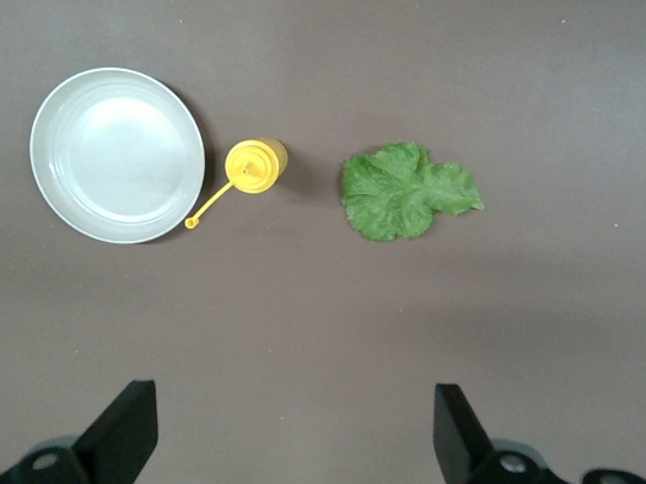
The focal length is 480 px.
From the camera's view, which side of the green lettuce leaf near (405, 188) should I push, left or right, to slide it away from the yellow squeeze bottle near (257, 162)? Answer: Left
From the camera's angle, does the yellow squeeze bottle near (257, 162) head right if it's pushed at the green lettuce leaf near (405, 188)? Answer: Yes
